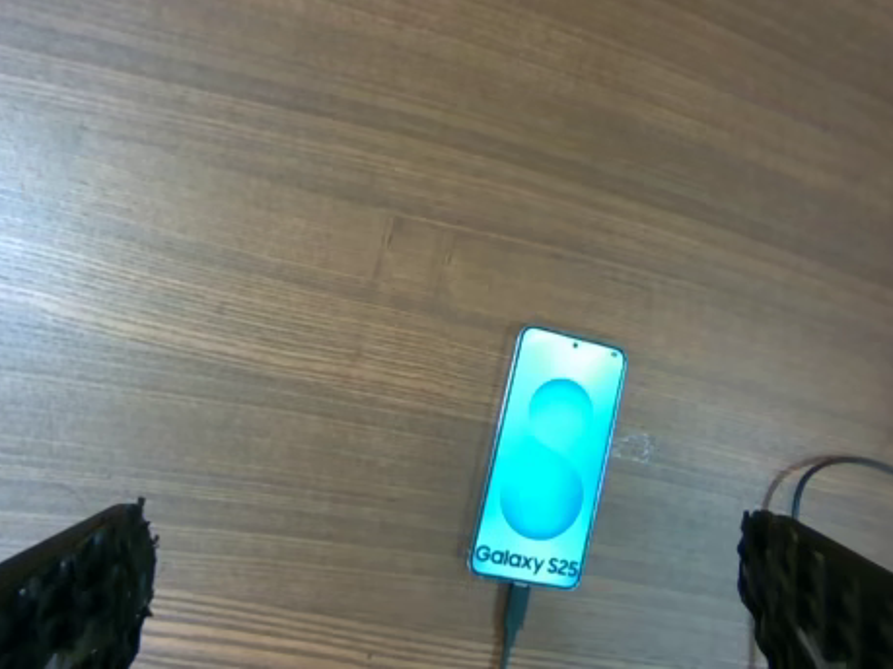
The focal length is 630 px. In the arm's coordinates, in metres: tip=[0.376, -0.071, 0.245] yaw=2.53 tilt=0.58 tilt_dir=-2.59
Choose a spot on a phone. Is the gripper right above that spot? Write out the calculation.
Phone: at (567, 370)
Where the gripper would land: (337, 414)
Offset right in the image: about 0.134 m
Offset up in the image: about 0.025 m
Image right, in the arm's axes = (cos(yaw), sin(yaw)) = (cos(2.53), sin(2.53)) = (-0.819, 0.574)
Image up, in the arm's axes = (-sin(yaw), cos(yaw)) = (-0.574, -0.819)
Move = offset right * image right + offset up * image up = 0.134 * (-0.819, 0.574) + 0.025 * (-0.574, -0.819) = (-0.124, 0.056) m
Target = tip + move = (0.376, -0.071) + (-0.124, 0.056) = (0.252, -0.015) m
Distance to move = sqrt((-0.124)^2 + 0.056^2) = 0.136 m
Lined up (within 0.02 m)? 0.136 >= 0.02, so no
